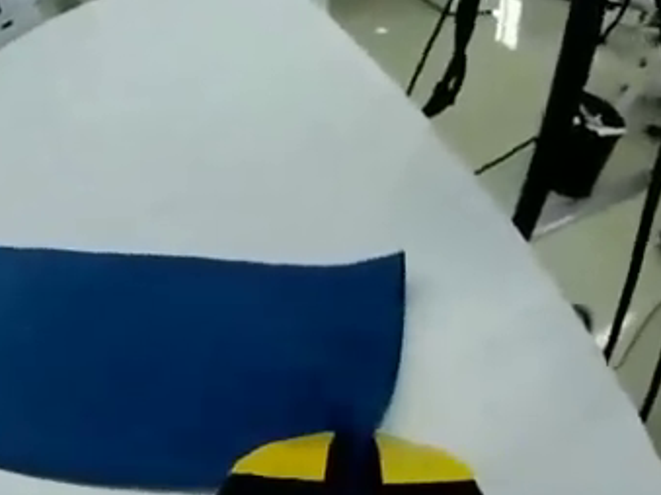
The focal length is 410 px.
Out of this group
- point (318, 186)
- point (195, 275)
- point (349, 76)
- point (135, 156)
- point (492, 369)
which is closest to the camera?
point (492, 369)

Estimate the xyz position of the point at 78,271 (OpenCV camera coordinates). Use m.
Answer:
(-0.124, 0.012, 0.177)

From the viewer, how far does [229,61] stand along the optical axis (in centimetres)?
31.7

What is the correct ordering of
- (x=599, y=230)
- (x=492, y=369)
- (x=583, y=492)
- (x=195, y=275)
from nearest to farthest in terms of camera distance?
(x=583, y=492), (x=492, y=369), (x=195, y=275), (x=599, y=230)

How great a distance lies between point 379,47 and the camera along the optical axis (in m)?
2.090

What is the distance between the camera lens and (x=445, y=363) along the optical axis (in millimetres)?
135

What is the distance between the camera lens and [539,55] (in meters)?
2.010

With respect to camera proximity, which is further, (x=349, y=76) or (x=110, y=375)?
(x=349, y=76)

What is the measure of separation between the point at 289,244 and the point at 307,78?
0.505ft

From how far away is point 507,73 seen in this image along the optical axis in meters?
1.869

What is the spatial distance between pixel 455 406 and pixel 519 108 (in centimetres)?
185.9

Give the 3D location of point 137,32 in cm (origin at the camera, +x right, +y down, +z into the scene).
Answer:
(-24.8, -27.2, 43.2)

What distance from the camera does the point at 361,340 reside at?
14.1 cm

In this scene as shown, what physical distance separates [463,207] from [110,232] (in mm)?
178

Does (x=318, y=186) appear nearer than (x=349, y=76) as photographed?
Yes

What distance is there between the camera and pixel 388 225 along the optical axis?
17.9cm

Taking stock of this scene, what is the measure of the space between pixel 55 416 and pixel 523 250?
205 mm

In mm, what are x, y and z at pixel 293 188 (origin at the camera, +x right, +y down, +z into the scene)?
(-18, -29, 201)

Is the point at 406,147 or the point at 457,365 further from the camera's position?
the point at 406,147

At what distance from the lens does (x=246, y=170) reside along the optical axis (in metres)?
0.214

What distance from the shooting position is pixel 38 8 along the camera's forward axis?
153.3 centimetres

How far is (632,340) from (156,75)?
1.206m

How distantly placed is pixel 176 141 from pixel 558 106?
1.151 ft
